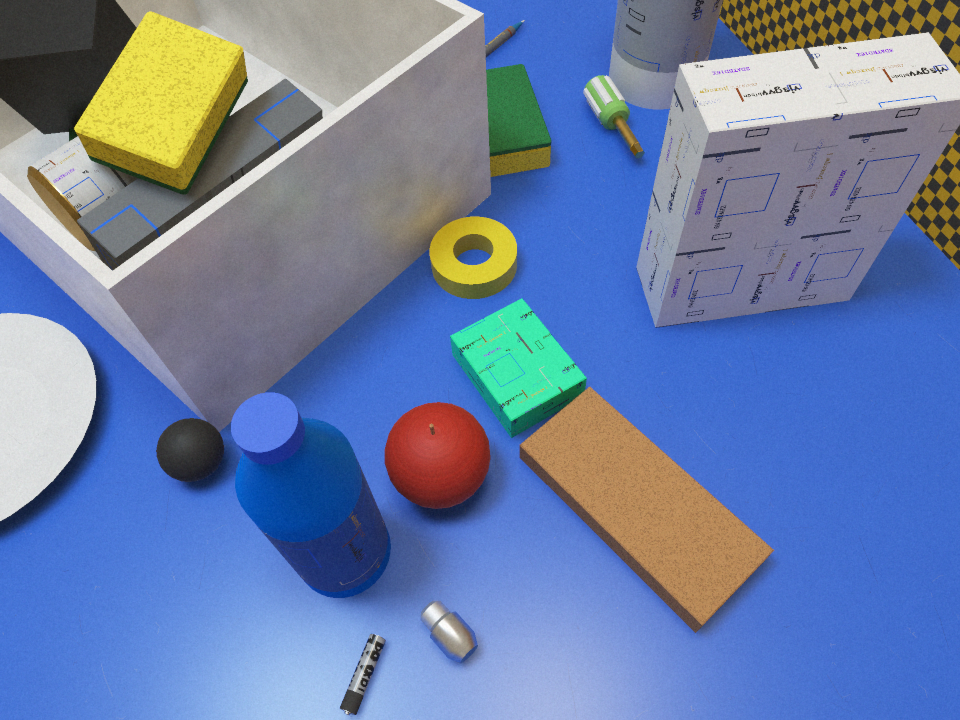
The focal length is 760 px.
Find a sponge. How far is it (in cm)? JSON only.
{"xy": [164, 103], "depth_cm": 51.2}
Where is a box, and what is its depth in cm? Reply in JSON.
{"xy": [645, 507], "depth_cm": 47.6}
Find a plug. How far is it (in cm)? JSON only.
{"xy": [449, 631], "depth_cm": 44.1}
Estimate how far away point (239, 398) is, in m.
0.537
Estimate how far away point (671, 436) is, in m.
0.525
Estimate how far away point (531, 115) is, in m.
0.659
